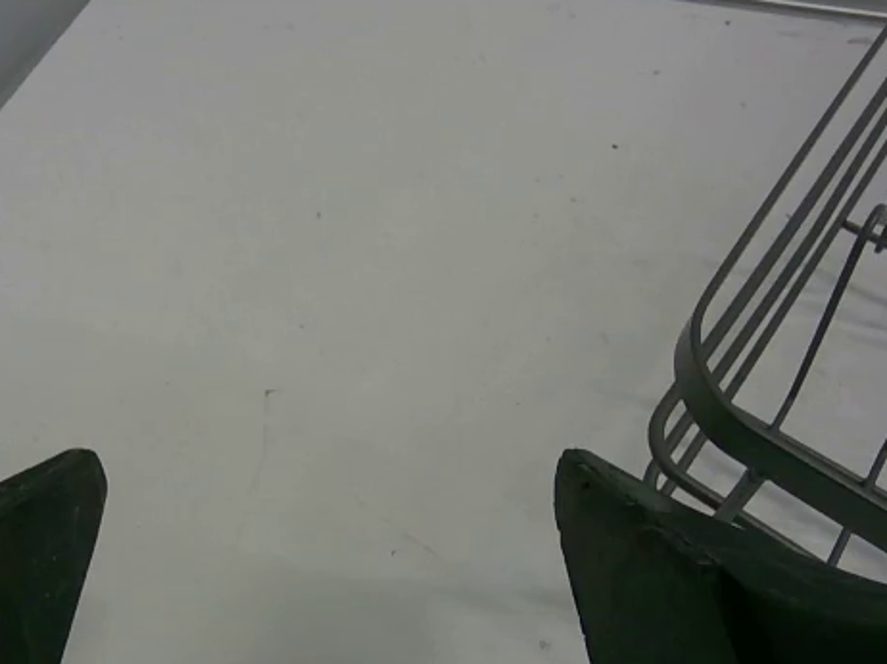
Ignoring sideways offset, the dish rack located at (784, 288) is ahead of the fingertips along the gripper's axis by 13.2 cm.
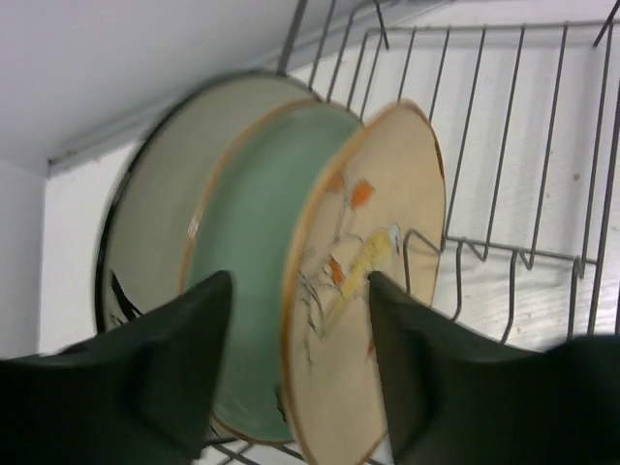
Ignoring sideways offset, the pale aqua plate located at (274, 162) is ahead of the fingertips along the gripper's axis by 5.6 cm.
